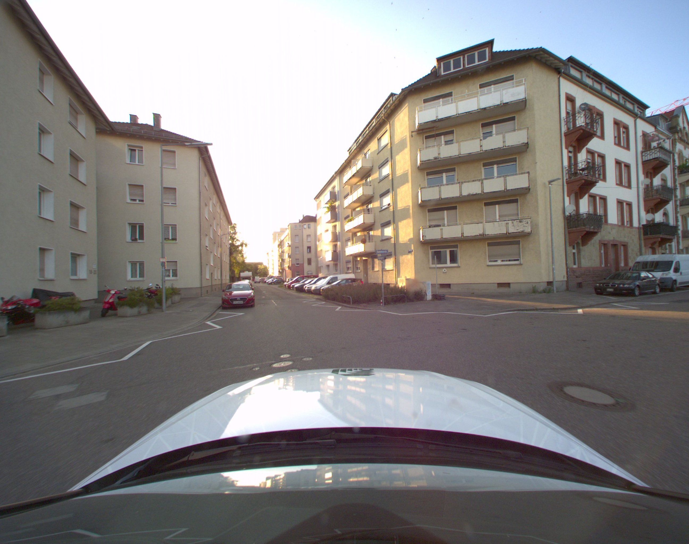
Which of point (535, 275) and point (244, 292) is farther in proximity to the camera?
point (535, 275)

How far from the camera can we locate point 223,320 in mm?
10237

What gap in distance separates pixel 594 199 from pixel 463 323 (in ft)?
70.9

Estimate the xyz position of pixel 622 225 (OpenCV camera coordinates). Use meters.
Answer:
(23.48, -3.78, 22.16)

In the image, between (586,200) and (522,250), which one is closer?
(522,250)

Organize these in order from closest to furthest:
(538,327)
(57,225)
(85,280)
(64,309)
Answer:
(538,327), (64,309), (57,225), (85,280)

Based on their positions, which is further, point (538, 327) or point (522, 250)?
point (522, 250)

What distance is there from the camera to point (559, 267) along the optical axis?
58.0 feet

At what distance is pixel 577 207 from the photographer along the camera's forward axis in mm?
17752

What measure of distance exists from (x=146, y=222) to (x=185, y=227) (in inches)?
107

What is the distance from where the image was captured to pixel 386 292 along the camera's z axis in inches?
564

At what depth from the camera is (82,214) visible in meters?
15.2

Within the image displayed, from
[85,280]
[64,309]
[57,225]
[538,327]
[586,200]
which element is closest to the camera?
[538,327]

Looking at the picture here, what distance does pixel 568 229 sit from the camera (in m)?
18.4

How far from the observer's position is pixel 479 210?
1818cm

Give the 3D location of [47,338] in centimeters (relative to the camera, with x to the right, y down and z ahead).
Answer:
(-869, 193, 742)

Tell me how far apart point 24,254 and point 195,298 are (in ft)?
35.0

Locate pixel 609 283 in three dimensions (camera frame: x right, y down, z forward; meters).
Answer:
(14.92, 0.73, 14.78)

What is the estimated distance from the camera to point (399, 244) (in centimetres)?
2169

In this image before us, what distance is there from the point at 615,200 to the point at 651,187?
585 centimetres

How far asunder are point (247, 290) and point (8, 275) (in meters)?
8.78

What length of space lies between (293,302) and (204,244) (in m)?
14.1

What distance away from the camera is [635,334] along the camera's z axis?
5.82 metres
